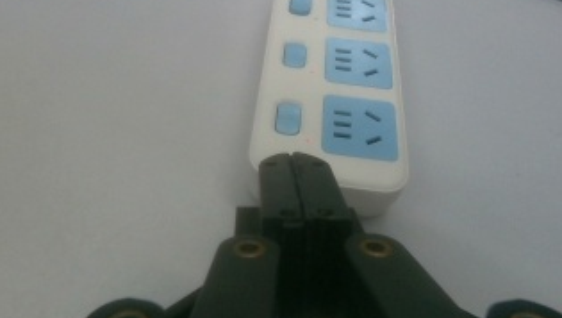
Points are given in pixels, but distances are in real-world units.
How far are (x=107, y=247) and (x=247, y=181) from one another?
0.072 metres

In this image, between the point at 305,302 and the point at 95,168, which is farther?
the point at 95,168

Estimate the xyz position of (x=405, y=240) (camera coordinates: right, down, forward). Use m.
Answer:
(0.059, 0.038, 0.187)

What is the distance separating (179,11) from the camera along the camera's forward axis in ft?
0.845

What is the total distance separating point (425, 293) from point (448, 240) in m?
0.141

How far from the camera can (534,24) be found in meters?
0.286

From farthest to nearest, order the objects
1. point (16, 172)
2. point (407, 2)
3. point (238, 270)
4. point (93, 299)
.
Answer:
point (407, 2)
point (16, 172)
point (93, 299)
point (238, 270)

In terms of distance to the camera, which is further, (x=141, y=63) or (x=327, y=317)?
(x=141, y=63)

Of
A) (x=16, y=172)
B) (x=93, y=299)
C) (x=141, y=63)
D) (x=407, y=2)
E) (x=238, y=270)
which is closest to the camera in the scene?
(x=238, y=270)

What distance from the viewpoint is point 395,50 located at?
0.216 m

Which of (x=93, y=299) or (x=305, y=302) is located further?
(x=93, y=299)

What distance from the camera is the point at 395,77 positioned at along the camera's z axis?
203 millimetres

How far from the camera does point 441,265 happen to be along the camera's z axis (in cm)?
18.3

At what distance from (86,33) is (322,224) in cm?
22.5

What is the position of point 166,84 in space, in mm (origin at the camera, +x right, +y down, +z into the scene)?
(-67, -43, 223)

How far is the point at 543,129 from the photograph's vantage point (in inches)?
9.18

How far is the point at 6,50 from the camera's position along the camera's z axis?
0.734 ft

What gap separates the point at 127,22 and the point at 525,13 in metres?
0.282

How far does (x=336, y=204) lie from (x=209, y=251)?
0.101 meters

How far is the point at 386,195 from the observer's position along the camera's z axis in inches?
6.71

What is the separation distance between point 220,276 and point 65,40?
23.0cm

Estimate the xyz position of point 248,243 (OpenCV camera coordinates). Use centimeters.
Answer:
(-0.6, 1.7, 7.6)

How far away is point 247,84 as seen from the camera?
229 mm
